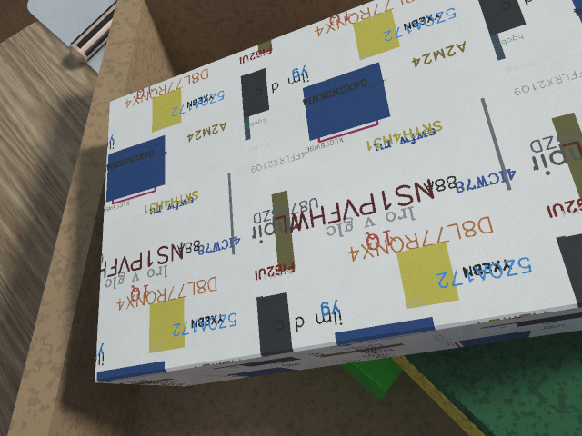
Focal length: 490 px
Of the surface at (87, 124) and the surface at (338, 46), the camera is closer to the surface at (338, 46).
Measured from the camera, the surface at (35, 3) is 364 millimeters away.
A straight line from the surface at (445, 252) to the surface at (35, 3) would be 374 millimeters long.
